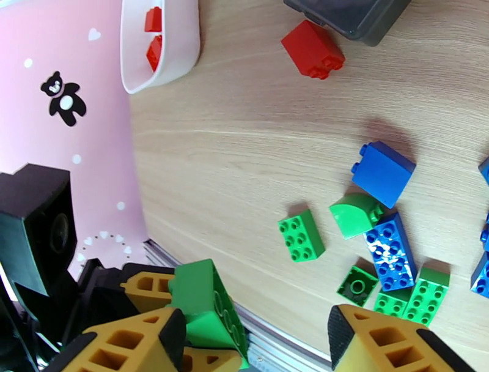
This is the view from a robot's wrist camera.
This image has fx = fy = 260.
To swap the blue block at <382, 172> and the green lego at <299, 231>, which way should someone at the camera slide the blue block at <382, 172>, left or right?
left
Would a gripper moving from the green brick at <430, 289> to the green lego at <299, 231> need to go leftward in the frame?
yes
Dragging both straight at the camera, does the green lego at <299, 231> reach it after the blue block at <382, 172>?
yes
Picture a shutter sliding up over the image from the bottom. Which gets covered first: the green lego at <299, 231> or the blue block at <382, 172>?
the green lego
To grab the green brick at <430, 289>, should the gripper move toward the left or right side of the image?
right
